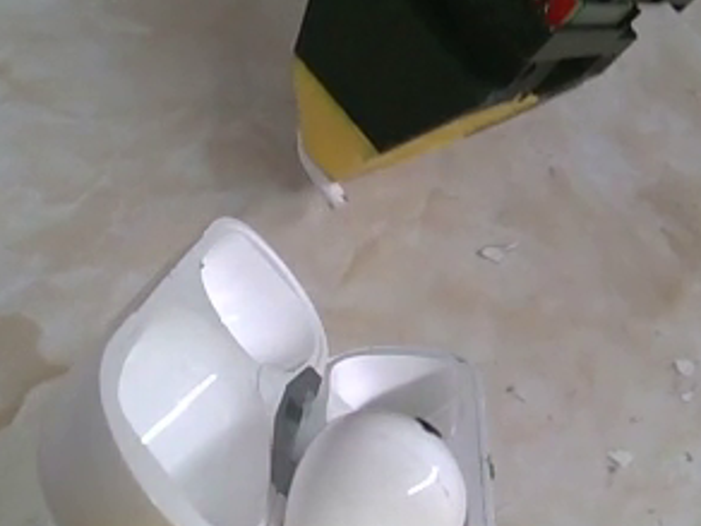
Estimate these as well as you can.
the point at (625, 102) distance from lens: 39 centimetres
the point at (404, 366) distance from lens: 11 centimetres
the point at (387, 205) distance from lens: 31 centimetres
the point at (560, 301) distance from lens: 31 centimetres
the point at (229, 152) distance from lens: 31 centimetres
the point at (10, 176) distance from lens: 28 centimetres
